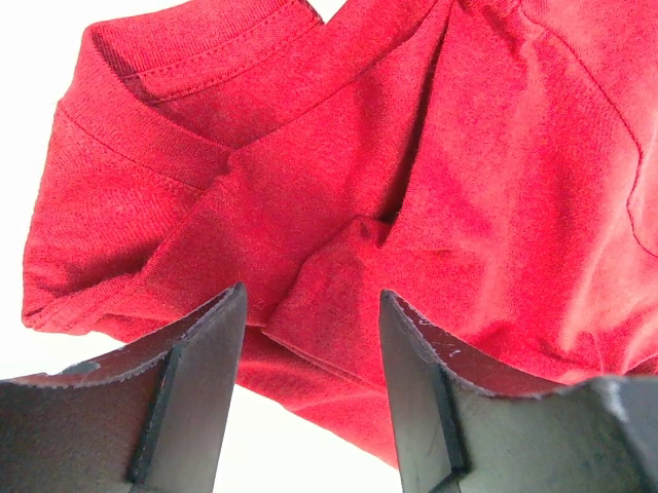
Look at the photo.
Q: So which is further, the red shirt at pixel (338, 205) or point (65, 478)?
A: It's the red shirt at pixel (338, 205).
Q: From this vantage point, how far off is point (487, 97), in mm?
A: I'd estimate 147 mm.
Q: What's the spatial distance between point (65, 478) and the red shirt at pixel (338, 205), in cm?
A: The distance is about 12.1 cm.
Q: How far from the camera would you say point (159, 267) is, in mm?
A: 135 mm.
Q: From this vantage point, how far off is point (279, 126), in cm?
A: It's about 14.3 cm away.
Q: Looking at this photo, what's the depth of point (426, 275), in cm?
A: Estimated at 17.2 cm.
